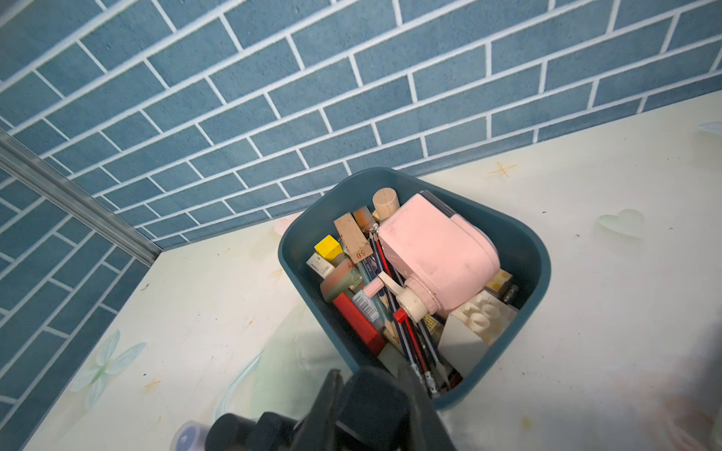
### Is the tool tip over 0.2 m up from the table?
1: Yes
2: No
2

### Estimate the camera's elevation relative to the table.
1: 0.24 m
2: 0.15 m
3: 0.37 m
1

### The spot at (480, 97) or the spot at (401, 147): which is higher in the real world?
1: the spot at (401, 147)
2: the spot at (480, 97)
2

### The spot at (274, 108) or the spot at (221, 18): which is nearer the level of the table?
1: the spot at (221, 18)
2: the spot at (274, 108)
2

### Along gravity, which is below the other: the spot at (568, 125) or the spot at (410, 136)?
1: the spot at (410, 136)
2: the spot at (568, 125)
2

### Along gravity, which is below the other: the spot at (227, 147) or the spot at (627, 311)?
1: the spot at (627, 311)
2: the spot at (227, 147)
1

